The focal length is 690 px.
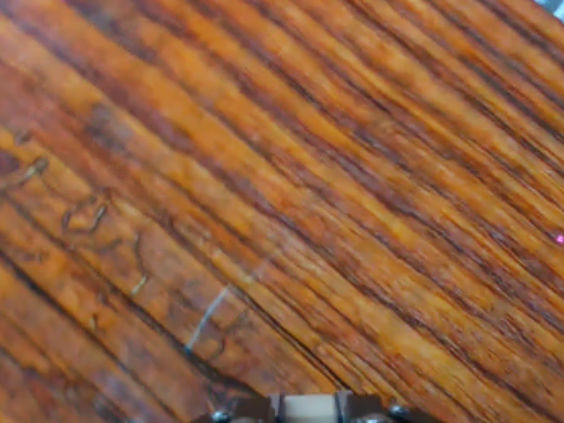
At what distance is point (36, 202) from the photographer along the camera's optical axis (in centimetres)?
39.1

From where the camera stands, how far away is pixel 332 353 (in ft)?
1.265

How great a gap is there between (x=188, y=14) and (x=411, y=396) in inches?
9.67

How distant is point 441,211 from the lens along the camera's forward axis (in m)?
0.385

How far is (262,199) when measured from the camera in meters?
0.388

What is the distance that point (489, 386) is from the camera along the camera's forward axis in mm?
383

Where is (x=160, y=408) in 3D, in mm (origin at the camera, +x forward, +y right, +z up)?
(388, -67, -109)

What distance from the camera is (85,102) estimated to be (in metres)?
0.391

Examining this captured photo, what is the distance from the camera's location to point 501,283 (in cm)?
38.3

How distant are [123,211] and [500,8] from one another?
0.239 metres

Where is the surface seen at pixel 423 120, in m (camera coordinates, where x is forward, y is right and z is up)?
(0.386, 0.079, 0.051)

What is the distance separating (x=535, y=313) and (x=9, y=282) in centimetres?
29.1

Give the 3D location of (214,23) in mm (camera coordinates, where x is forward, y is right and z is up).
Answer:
(390, -37, 104)

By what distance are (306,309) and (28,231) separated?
0.521 feet

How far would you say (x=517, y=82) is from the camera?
0.384 meters

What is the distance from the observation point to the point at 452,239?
384 millimetres

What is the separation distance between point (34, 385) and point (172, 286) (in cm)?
9.2

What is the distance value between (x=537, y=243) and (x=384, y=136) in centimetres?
10.5
